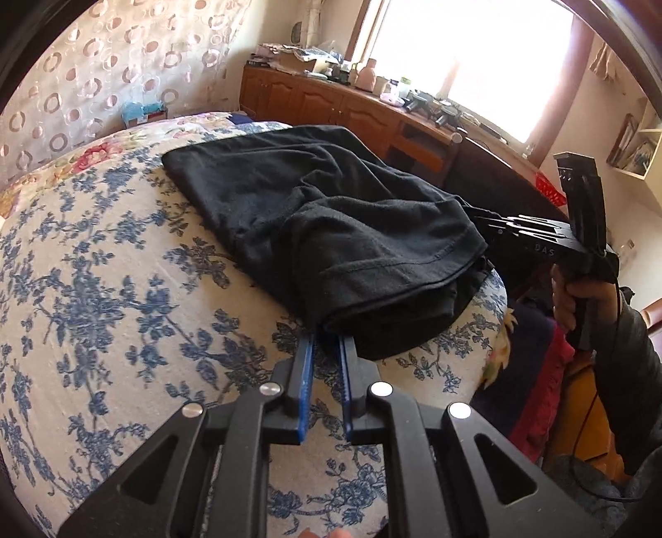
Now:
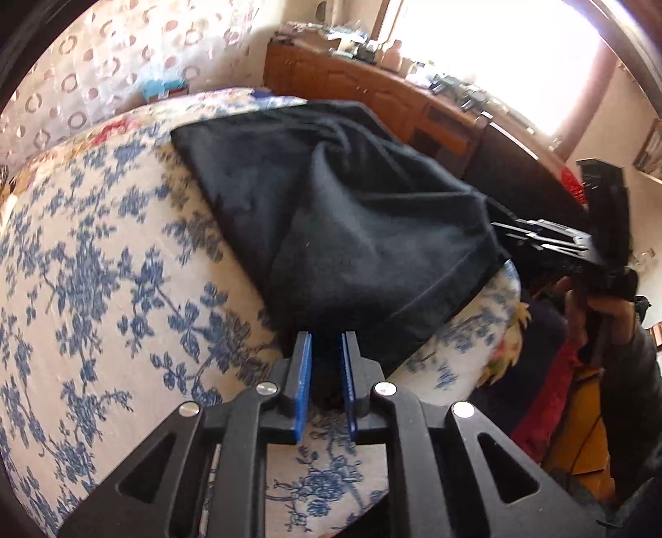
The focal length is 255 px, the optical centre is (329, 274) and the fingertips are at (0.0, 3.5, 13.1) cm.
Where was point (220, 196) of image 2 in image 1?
[220, 222]
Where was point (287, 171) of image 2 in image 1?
[283, 193]
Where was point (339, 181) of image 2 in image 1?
[333, 201]
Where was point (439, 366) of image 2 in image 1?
[443, 372]
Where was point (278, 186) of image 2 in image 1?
[276, 210]
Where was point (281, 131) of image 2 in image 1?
[273, 155]
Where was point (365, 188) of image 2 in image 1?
[358, 211]
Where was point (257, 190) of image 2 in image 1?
[256, 214]
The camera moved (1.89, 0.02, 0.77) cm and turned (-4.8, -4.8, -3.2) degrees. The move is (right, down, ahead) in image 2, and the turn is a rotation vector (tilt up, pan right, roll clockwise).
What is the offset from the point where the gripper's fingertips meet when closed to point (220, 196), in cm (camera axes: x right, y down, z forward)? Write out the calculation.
In image 1: (220, 222)
Lens distortion: too large to triangulate
Depth by eye ≈ 18.4 cm
Right of the camera ≈ -8.7 cm
Down from the camera ≈ -6.2 cm
From the fingertips = (right, down, depth) - fingertips = (-8.7, -6.2, 18.4) - (0.0, 3.5, 13.1) = (-8.7, -9.7, 5.3) cm
Is that point where the fingertips would close? no
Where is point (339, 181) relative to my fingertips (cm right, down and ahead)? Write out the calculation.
In image 1: (333, 201)
Lens distortion: small
Without the rotation = (333, 201) rotated by (4.8, 4.8, 3.2) degrees = (360, 178)
Parallax in x = 360 - 339 = 21 px
Pixels from centre = 360 - 329 = 31 px
Depth = (focal length · move right - pixels from centre · move ahead) / parallax = (255 · 1.89 - 31 · 0.77) / 21 = (481.95 - 23.87) / 21 = 458.08 / 21 = 21.8 cm
Right of the camera ≈ 0.9 cm
Down from the camera ≈ -8.4 cm
From the fingertips = (right, down, depth) - fingertips = (0.9, -8.4, 21.8) - (0.0, 3.5, 13.1) = (0.9, -11.9, 8.7) cm
Is that point where the fingertips would close? no
